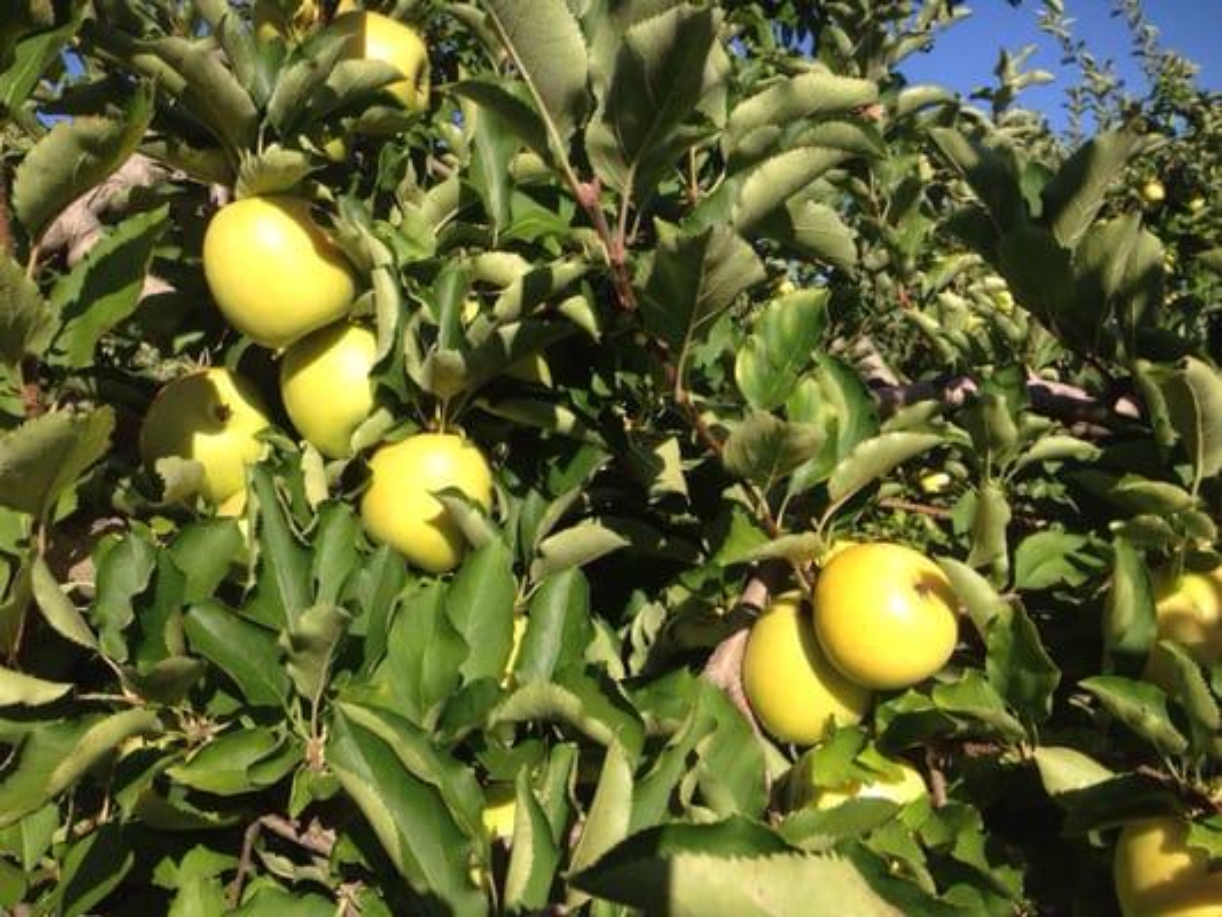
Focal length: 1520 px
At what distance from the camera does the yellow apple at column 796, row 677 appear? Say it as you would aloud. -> Seven hundred eighty-nine millimetres.
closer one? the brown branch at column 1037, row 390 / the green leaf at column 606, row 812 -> The green leaf.
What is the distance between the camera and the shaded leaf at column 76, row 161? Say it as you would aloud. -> Seven hundred thirty-one millimetres.
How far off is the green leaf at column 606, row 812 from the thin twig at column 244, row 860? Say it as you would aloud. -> Two hundred twenty-five millimetres.
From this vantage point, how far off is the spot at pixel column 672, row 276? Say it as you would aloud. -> Six hundred eighty-nine millimetres.
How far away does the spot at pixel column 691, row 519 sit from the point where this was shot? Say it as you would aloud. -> Nine hundred thirteen millimetres.
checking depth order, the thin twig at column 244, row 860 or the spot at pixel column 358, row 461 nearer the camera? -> The thin twig at column 244, row 860.
